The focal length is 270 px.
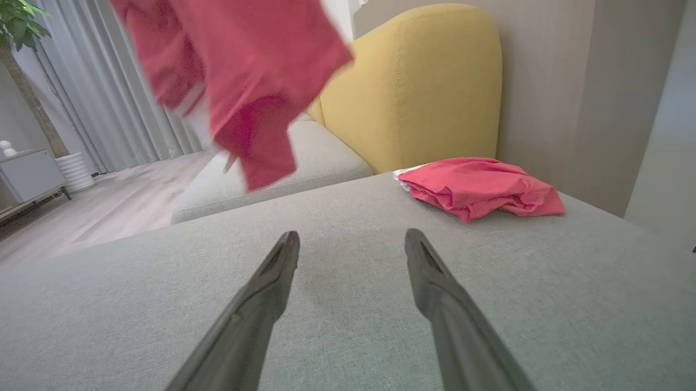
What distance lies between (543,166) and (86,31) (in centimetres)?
434.4

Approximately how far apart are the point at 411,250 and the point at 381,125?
0.657m

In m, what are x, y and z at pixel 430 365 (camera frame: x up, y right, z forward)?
(-0.106, 0.059, 0.189)

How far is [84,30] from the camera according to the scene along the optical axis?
2.692m

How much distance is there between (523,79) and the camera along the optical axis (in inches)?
24.01

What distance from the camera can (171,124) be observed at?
3.281 m

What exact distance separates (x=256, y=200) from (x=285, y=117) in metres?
0.526

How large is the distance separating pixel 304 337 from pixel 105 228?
1.984 meters

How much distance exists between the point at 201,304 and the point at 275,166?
0.159m

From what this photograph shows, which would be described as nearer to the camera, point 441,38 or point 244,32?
point 244,32

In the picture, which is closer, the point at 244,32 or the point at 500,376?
the point at 500,376

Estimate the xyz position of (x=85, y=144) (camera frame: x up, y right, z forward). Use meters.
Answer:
(0.890, -3.202, 3.123)

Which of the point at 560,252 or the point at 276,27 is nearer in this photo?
the point at 276,27

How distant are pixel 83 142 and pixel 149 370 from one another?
14.217ft

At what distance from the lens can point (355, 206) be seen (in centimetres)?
39.8

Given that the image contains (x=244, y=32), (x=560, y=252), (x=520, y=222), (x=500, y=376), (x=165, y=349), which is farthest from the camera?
(x=520, y=222)

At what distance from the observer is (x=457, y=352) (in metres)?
0.063

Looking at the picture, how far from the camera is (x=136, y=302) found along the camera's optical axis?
276 mm

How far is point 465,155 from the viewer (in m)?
0.696

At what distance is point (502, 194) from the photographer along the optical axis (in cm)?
30.4

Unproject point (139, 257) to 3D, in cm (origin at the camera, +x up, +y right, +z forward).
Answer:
(-5.6, -29.2, 36.6)

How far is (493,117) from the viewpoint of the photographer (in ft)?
2.217

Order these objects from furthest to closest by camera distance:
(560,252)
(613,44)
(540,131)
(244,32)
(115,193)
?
(115,193)
(540,131)
(613,44)
(560,252)
(244,32)
